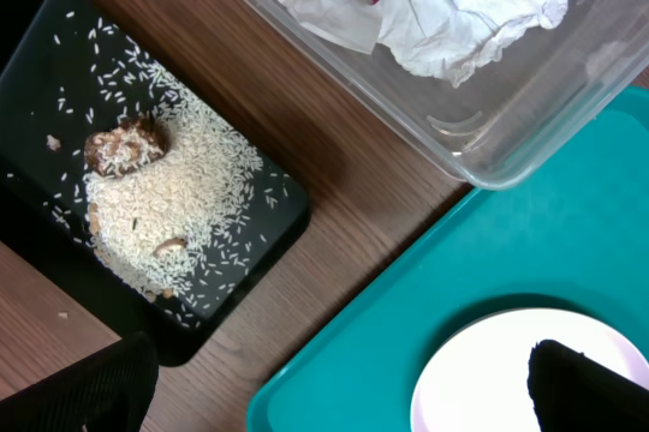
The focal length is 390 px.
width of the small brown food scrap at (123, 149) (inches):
1.3
